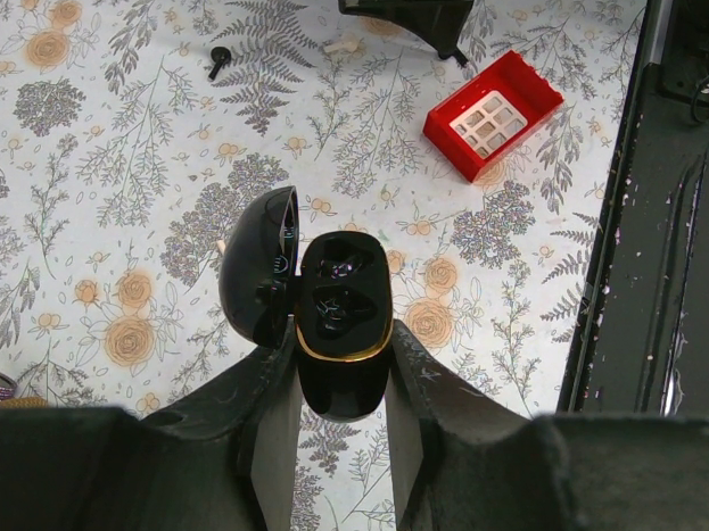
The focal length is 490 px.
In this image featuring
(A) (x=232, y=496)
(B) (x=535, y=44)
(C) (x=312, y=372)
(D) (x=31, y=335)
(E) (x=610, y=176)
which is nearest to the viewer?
(A) (x=232, y=496)

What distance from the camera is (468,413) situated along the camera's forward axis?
0.077 metres

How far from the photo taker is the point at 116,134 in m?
0.428

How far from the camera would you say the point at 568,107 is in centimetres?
44.1

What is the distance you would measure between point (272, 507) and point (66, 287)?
1.233 ft

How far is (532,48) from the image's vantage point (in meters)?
0.455

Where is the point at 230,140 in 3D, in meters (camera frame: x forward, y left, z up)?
(0.429, 0.109, 0.110)

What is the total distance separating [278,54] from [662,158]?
35.6 cm

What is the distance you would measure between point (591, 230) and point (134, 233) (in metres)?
0.384

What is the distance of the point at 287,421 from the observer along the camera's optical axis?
0.107m

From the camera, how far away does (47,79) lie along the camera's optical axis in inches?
17.36

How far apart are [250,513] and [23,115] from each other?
0.488 meters

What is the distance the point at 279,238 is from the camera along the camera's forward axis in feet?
0.377

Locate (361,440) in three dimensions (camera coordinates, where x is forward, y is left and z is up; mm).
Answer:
(370, -5, -133)

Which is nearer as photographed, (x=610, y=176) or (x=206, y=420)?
(x=206, y=420)

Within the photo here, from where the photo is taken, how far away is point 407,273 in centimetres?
40.2

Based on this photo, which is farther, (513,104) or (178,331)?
(513,104)

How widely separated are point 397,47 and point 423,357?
16.20 inches

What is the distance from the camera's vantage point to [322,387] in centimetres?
11.5

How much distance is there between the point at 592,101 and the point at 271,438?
1.507ft

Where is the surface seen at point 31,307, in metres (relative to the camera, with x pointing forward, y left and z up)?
(0.390, 0.262, -0.034)

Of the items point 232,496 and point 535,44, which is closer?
point 232,496

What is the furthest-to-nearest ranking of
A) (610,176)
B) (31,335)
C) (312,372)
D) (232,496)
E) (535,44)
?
(535,44)
(610,176)
(31,335)
(312,372)
(232,496)
